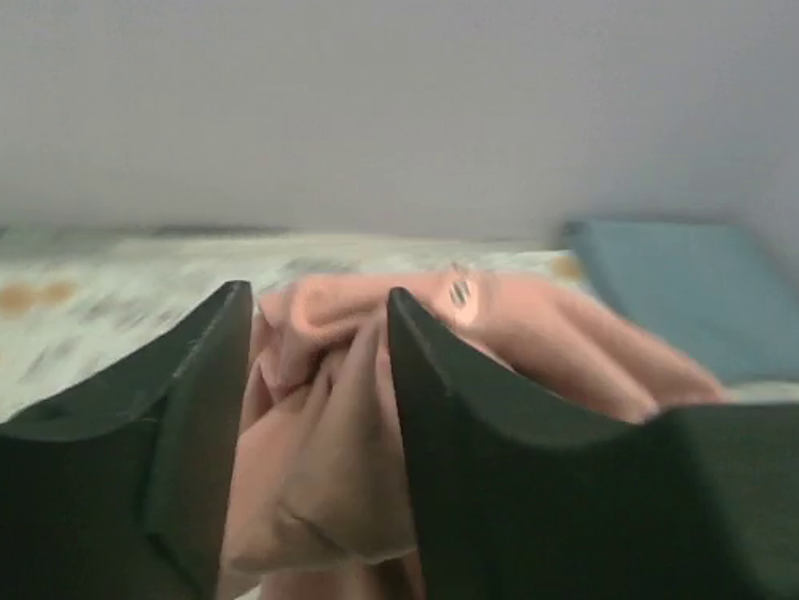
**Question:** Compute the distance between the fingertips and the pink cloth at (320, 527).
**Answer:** About 5.2 cm straight-line.

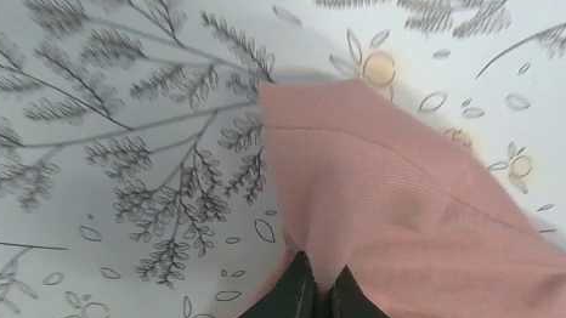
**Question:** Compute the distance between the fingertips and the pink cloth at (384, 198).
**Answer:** About 3.1 cm straight-line.

